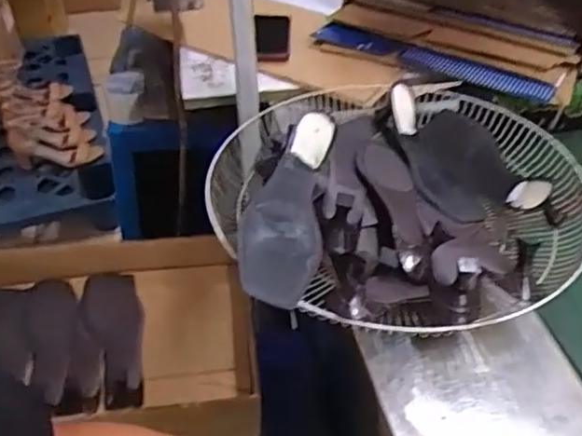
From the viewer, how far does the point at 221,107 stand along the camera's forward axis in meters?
0.947

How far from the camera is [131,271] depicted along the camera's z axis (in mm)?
971

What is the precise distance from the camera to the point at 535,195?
0.660 metres

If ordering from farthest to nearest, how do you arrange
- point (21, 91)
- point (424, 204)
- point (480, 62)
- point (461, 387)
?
point (21, 91) → point (480, 62) → point (424, 204) → point (461, 387)

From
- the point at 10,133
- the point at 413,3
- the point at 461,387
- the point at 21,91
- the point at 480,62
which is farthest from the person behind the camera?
the point at 21,91

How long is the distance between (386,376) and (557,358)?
0.177 m

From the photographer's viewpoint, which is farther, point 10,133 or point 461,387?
point 10,133

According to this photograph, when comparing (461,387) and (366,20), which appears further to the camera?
(366,20)

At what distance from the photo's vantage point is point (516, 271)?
57.1 centimetres

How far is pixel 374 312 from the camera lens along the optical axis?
529 millimetres

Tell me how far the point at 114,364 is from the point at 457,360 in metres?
0.498

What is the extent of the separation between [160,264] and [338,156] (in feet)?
1.284

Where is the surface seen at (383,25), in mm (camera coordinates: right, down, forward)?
(169, -350, 1066)

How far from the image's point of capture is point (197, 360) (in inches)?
37.01

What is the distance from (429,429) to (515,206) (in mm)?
289

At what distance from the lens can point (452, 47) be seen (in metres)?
0.990

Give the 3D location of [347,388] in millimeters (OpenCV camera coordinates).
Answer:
(108, 325, 1121)

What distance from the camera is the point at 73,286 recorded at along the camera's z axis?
0.939 meters

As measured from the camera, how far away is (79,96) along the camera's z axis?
7.490 ft

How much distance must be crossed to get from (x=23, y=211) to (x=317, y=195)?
1.443 metres

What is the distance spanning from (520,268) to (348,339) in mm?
611

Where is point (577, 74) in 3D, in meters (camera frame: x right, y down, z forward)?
(0.471, -0.235, 0.944)

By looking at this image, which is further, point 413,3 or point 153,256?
point 413,3
